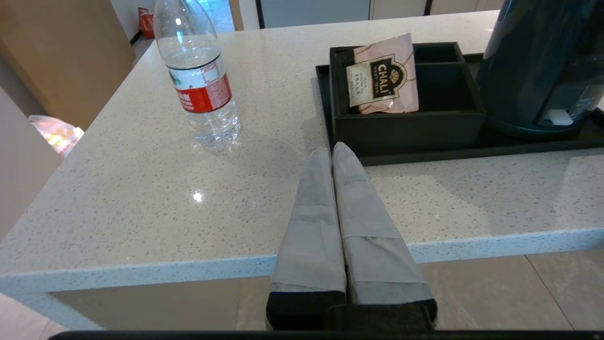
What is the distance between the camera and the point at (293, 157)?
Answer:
39.1 centimetres
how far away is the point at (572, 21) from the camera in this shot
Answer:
28.8 centimetres
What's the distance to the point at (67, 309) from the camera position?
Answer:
34.5 centimetres
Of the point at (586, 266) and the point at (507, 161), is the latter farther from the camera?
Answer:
No
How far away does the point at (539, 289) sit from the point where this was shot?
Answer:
108.1 centimetres
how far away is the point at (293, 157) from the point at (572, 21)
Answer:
31.4 centimetres
